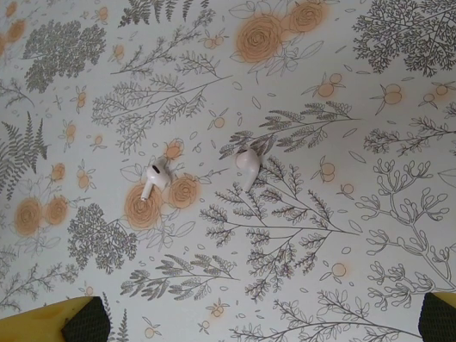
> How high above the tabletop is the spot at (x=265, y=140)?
approx. 0.0 cm
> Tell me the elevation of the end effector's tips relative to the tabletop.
approx. 14.2 cm
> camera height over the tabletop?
approx. 23.4 cm
